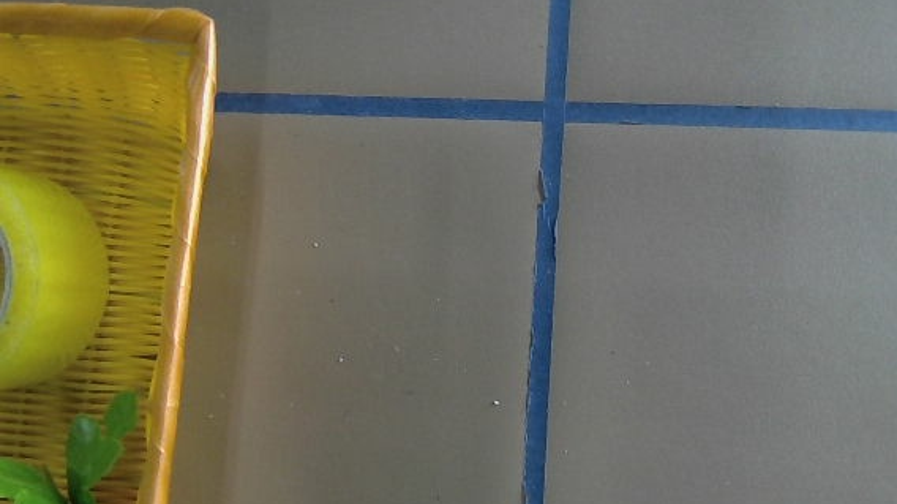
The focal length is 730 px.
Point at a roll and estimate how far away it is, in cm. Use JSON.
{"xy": [54, 261], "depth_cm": 32.3}
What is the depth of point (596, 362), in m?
0.347
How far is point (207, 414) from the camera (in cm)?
35.9
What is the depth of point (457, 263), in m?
0.355
